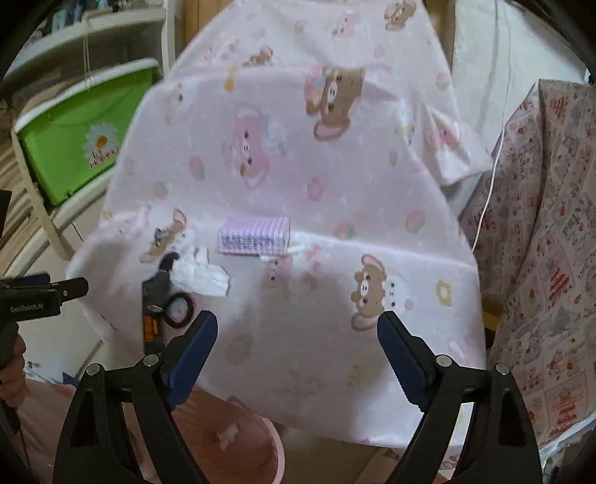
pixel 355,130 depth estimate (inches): 7.4
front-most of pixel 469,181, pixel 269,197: pixel 269,197
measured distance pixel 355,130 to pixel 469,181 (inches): 12.1
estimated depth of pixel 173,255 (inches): 9.8
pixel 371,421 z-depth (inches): 5.3
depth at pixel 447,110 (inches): 9.3
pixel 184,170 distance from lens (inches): 10.1
